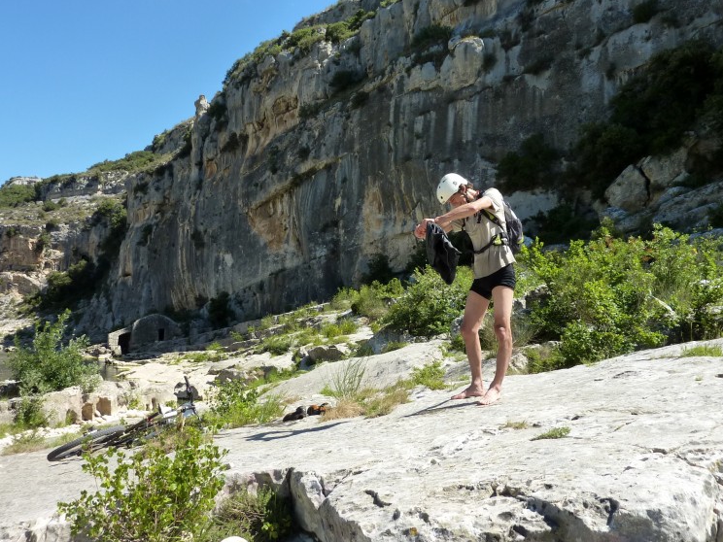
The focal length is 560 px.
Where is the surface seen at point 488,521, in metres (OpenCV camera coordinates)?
(0.46, 0.90, 2.01)

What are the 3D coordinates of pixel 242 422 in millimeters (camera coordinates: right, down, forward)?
(-1164, 1477, 5447)

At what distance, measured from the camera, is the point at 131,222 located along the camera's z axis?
4906 cm

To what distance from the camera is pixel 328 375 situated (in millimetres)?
7965

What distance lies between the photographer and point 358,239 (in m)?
27.2

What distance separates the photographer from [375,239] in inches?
1046

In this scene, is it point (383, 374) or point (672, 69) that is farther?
point (672, 69)

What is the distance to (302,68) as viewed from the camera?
32.4 meters

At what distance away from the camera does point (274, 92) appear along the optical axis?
33.6m

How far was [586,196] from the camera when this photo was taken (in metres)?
20.5

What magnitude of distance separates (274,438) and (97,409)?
755cm

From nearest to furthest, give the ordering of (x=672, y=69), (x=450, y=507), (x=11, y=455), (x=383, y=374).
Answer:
(x=450, y=507), (x=11, y=455), (x=383, y=374), (x=672, y=69)

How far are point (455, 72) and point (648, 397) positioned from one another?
75.9 ft

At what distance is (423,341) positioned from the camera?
9222 millimetres

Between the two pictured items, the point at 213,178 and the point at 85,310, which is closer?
the point at 213,178

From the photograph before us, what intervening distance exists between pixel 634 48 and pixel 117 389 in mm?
20200

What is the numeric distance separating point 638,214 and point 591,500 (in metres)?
16.1

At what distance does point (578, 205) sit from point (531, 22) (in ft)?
27.1

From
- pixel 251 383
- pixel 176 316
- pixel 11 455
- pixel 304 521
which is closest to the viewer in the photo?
pixel 304 521

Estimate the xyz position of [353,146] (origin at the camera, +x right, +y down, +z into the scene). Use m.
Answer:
(-0.42, -6.27, 28.09)

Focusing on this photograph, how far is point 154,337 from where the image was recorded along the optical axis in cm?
3704

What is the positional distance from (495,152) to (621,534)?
2234cm

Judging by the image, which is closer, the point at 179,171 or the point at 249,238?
the point at 249,238
